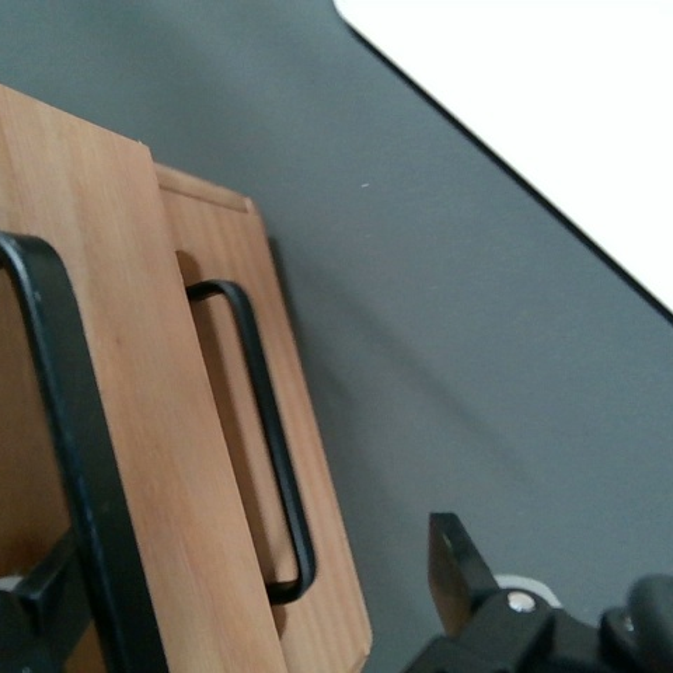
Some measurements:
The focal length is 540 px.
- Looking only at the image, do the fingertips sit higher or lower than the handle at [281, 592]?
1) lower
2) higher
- 2
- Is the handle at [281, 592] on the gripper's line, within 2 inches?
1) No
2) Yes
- 1
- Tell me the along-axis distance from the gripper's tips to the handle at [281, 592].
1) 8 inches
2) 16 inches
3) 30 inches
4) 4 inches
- 4
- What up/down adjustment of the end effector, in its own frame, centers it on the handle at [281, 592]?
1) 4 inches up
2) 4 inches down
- 2
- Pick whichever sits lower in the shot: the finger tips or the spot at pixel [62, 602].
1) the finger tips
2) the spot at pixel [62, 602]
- 2
